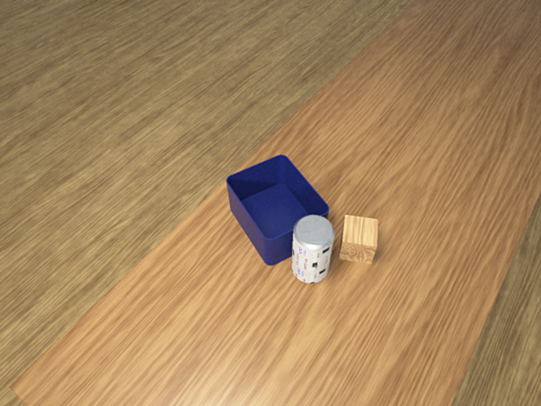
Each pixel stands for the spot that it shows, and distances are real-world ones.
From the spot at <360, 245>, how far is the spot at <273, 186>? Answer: 0.242 m.
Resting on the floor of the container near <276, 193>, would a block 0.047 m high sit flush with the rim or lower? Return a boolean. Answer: True
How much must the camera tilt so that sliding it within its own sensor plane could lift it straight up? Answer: 52 degrees.
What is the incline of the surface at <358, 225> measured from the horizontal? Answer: 0 degrees.
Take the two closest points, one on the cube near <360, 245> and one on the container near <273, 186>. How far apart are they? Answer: 0.030 m.
